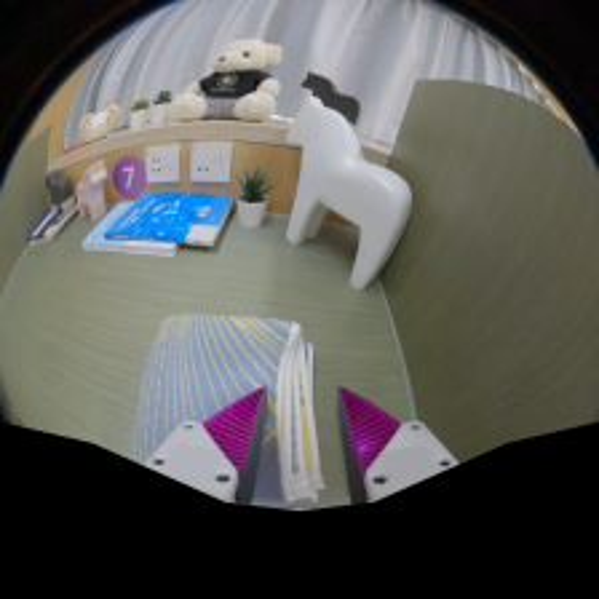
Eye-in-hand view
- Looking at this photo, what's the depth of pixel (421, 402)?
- 9.6 in
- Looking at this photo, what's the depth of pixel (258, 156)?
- 15.5 in
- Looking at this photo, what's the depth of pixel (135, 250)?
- 13.0 in
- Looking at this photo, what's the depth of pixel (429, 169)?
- 10.3 in
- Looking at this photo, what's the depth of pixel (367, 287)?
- 15.4 in
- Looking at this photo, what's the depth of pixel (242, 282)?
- 13.4 in
